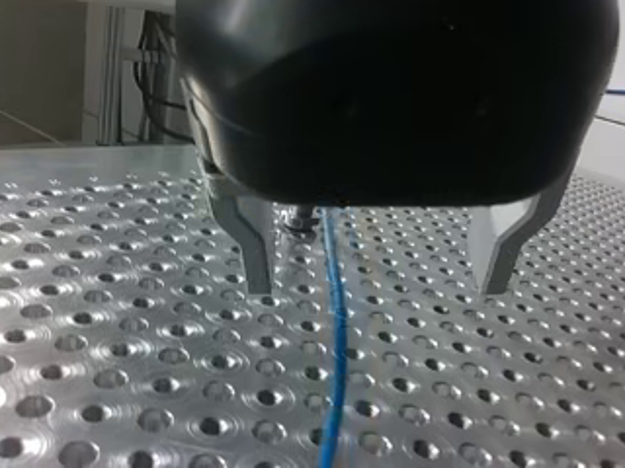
Q1. Depth to the spot at column 2, row 106, please. I need it in millimetres.
A1. 2374 millimetres

Q2. how far apart the spot at column 422, row 240 and the spot at column 0, row 244
I need it in millimetres.
A2. 196 millimetres

Q3. What is the range offset of the spot at column 131, row 59 behind the spot at column 422, row 240 in millimetres?
A3. 1614 millimetres

Q4. Is distance camera to the spot at column 0, row 244 smaller than 120 millimetres?
A4. No

Q5. How far is the spot at column 403, row 268 from me, looking through this camera in millimetres?
A5. 274 millimetres

Q6. Please give distance of the spot at column 131, row 59 from the spot at column 502, row 301. I need it in millimetres.
A6. 1885 millimetres

Q7. Need to know if the spot at column 270, row 416 is further from the camera than the spot at column 502, row 301.
A7. No

